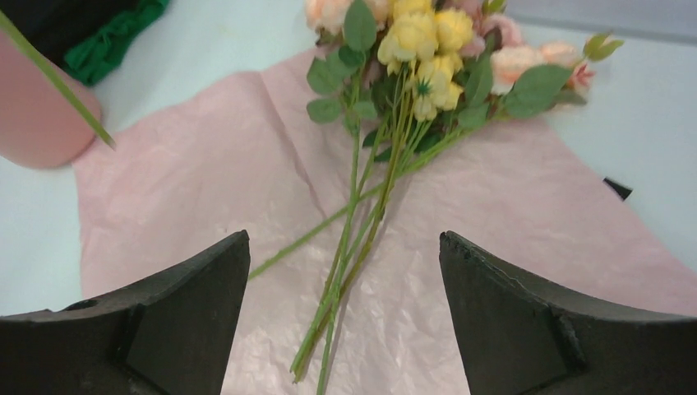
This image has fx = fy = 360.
[request] Which edge of the image, right or left, is the gripper closer to than the vase located at (x=47, y=133) is?
[reply] right
[request] Is the part of the pink wrapping paper located at (x=226, y=164) lost if only the right half of the frame is kept?
[reply] yes
[request] With pixel columns counted from the left edge, is the centre column minus the vase located at (x=47, y=133)'s column negative or positive?
[reply] positive
[request] From the viewpoint of someone looking out from the camera, is the pink wrapping paper located at (x=226, y=164) on their right or left?
[reply] left
